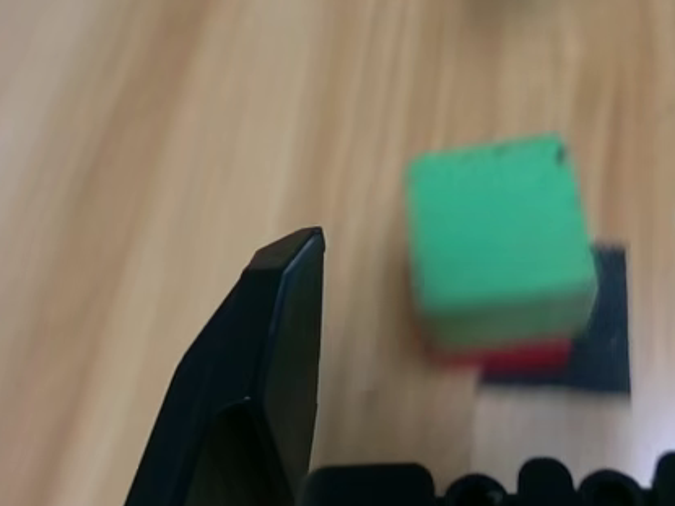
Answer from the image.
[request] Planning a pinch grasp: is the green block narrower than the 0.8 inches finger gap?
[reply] Nope
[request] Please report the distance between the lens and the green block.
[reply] 6 inches
